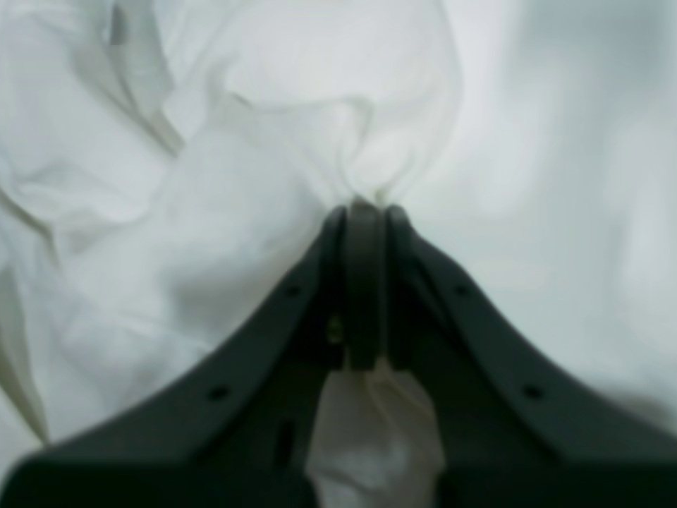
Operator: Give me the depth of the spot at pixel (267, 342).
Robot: approximately 2.8 in
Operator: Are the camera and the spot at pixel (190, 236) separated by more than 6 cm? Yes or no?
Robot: yes
